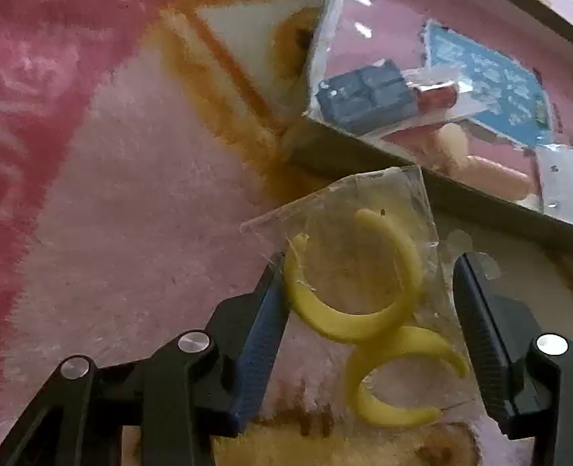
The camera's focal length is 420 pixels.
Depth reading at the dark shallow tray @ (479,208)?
197 mm

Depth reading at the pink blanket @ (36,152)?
165 mm

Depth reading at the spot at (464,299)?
97 mm

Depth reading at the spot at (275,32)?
225 mm

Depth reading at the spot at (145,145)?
183 mm

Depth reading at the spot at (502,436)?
177 mm

